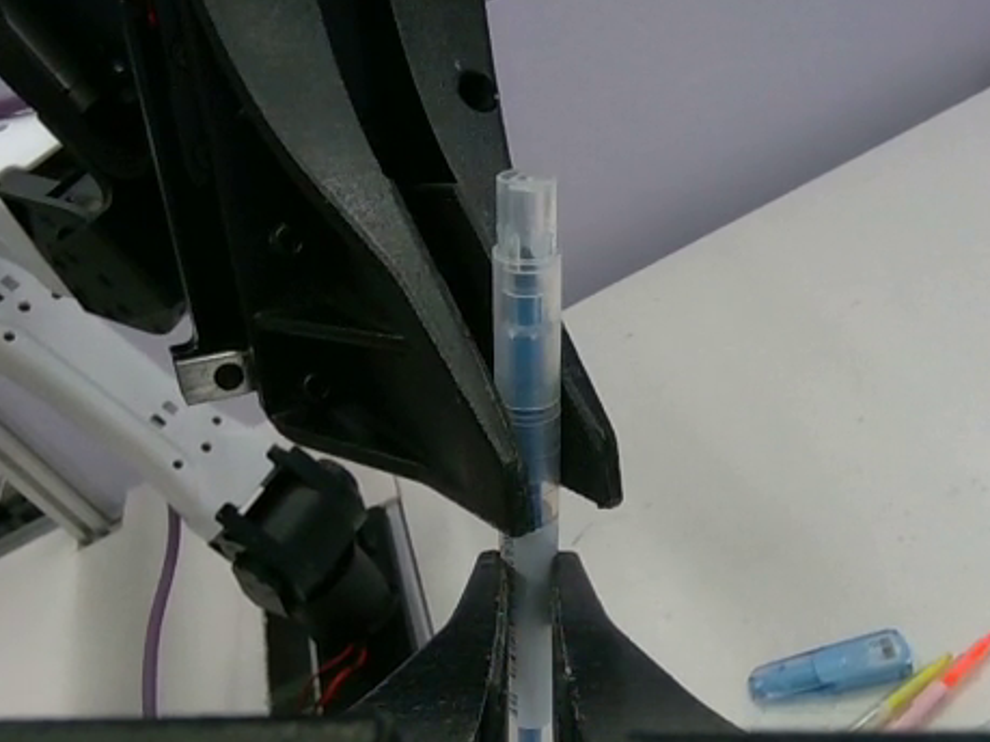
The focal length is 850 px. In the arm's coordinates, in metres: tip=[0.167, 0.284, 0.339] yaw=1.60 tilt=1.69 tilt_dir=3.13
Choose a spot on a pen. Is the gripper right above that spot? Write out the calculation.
Pen: at (973, 656)
Where the gripper would land: (535, 550)
Offset right in the image: about 0.112 m
Offset up in the image: about 0.144 m, after correcting for the viewing angle (in raw pixels, the point is below the landing spot)
Image right, in the arm's axes = (cos(yaw), sin(yaw)) = (cos(1.60), sin(1.60)) = (-0.029, 1.000)
Image up, in the arm's axes = (-sin(yaw), cos(yaw)) = (-1.000, -0.029)
Move = offset right * image right + offset up * image up = 0.112 * (-0.029, 1.000) + 0.144 * (-1.000, -0.029) = (-0.147, 0.108) m
Target = tip + move = (0.167, 0.284) + (-0.147, 0.108) = (0.020, 0.392) m
Distance to move = sqrt((-0.147)^2 + 0.108^2) = 0.182 m
Lined up (within 0.02 m)? 0.182 >= 0.02, so no
